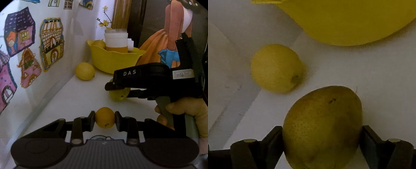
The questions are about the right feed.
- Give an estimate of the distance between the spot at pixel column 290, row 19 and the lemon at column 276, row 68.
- 111 mm
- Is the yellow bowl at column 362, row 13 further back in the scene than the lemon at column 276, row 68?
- no
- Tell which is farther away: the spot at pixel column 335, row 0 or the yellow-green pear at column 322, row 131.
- the spot at pixel column 335, row 0
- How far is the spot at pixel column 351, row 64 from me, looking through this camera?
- 233 mm
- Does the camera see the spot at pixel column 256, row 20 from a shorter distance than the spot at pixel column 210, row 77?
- no
